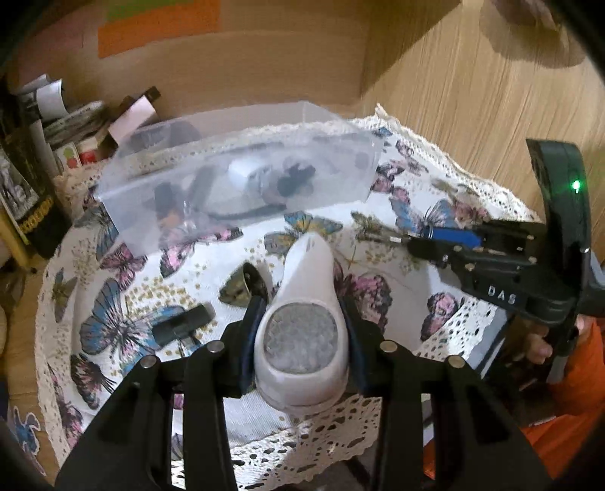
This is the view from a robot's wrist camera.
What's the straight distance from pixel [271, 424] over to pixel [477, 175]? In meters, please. Approx. 0.416 meters
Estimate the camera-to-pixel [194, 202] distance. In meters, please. Approx. 0.163 meters
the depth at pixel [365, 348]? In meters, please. Approx. 0.077 meters
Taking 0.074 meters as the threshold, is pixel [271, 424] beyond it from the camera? Yep
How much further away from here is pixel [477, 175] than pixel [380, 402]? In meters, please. Approx. 0.177 meters
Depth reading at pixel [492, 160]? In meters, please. Approx. 0.254 meters
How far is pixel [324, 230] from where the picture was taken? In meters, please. Approx. 0.216 meters
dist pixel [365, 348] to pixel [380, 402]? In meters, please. Approx. 0.073 meters
